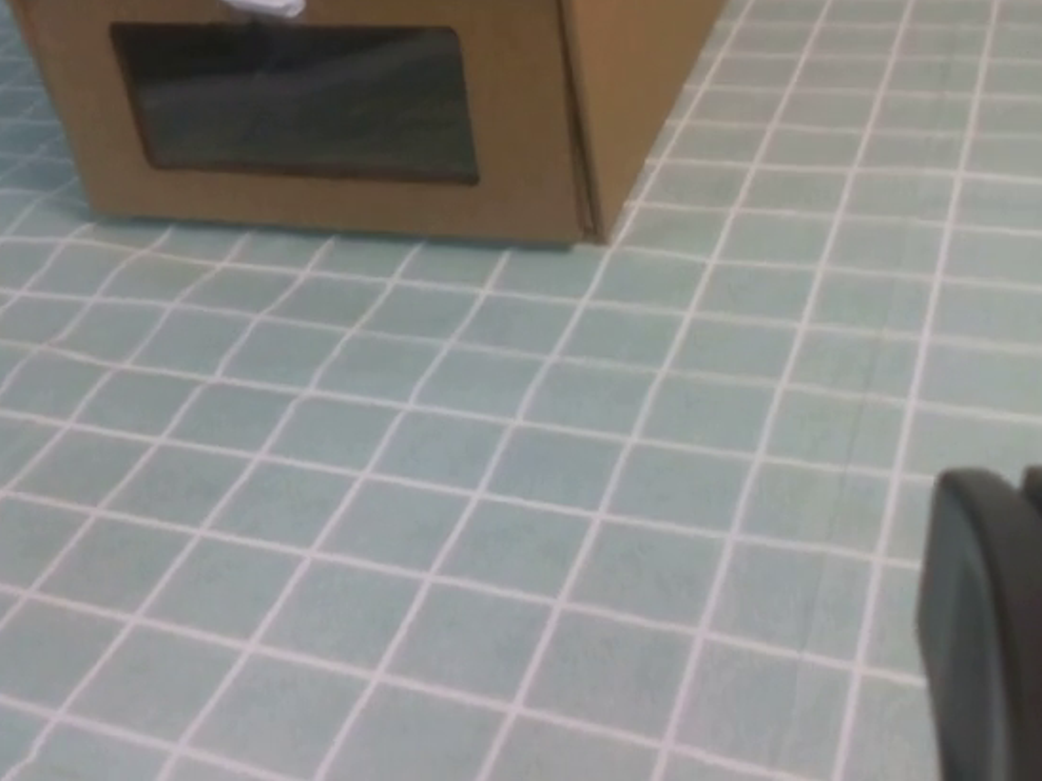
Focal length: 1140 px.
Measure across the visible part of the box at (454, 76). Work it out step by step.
Actual size ~ 34.2 cm
Endpoints: (67, 130), (702, 43)
Apparent size = sqrt((702 - 67)**2 + (130 - 43)**2) = 641 px
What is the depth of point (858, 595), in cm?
36.3
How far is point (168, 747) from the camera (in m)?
0.35
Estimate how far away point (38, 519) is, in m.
0.44
